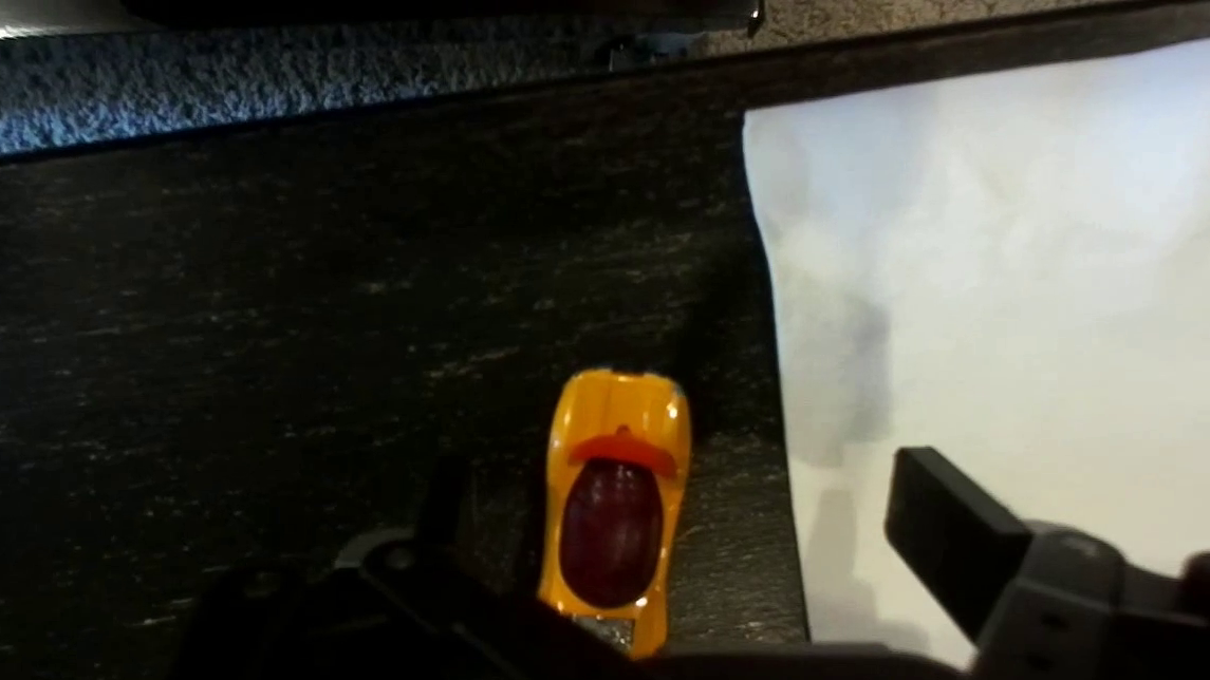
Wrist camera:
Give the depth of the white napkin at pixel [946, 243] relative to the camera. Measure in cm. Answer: 18.0 centimeters
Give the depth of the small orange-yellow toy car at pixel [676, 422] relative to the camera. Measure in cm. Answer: 16.5 centimeters
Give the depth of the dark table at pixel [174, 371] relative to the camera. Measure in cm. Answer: 17.8 centimeters
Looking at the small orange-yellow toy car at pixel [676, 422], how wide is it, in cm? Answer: 2.9 centimeters
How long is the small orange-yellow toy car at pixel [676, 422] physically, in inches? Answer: 2.1 inches
